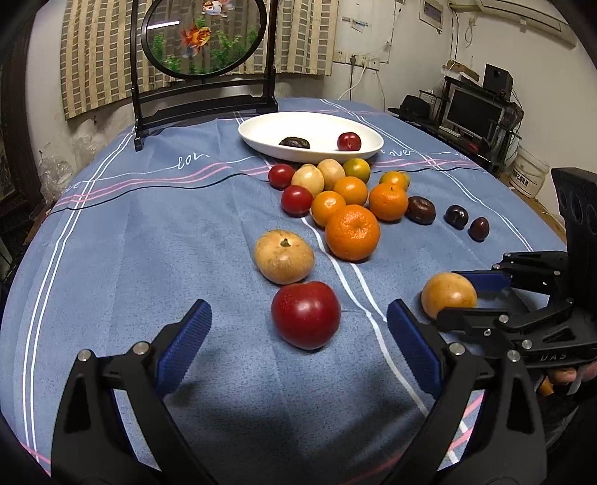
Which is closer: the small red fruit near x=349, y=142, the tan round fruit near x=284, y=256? tan round fruit
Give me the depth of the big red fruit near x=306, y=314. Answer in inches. 4.7
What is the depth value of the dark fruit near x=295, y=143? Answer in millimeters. 315
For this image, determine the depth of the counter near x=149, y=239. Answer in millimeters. 191
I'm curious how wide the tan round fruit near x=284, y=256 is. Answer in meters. 0.045
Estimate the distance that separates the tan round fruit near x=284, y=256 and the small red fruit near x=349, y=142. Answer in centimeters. 25.3
